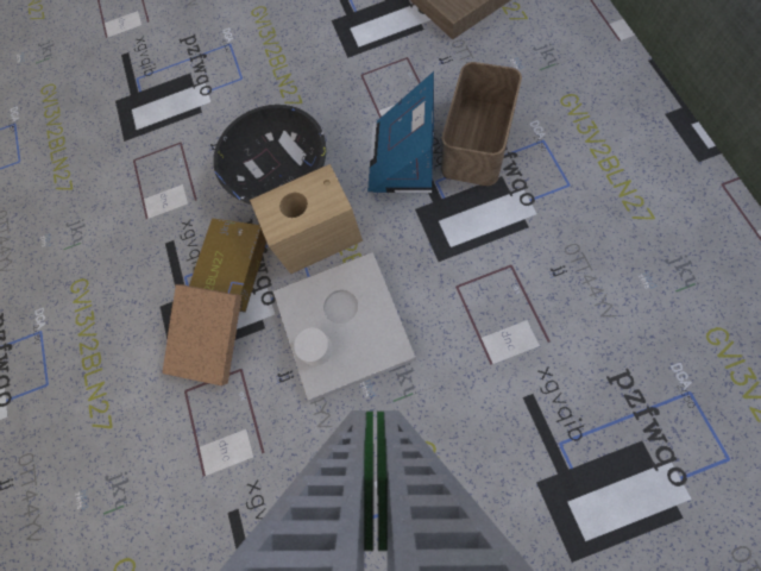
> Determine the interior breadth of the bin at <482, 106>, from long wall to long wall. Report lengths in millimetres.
about 57 millimeters
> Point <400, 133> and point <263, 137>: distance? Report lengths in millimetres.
about 155 millimeters
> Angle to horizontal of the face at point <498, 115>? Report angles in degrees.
about 0°
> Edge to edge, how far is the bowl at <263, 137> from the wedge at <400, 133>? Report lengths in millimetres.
about 53 millimeters
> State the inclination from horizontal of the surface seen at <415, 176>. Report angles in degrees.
about 90°
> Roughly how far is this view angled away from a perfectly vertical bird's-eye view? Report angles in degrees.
about 20°
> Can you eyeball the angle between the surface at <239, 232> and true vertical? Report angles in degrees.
about 90°
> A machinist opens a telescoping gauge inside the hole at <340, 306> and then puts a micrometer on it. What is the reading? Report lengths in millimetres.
about 34 millimeters
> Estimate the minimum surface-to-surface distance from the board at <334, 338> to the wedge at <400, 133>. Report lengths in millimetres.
about 75 millimeters
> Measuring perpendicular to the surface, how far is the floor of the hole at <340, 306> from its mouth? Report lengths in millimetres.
about 5 millimeters
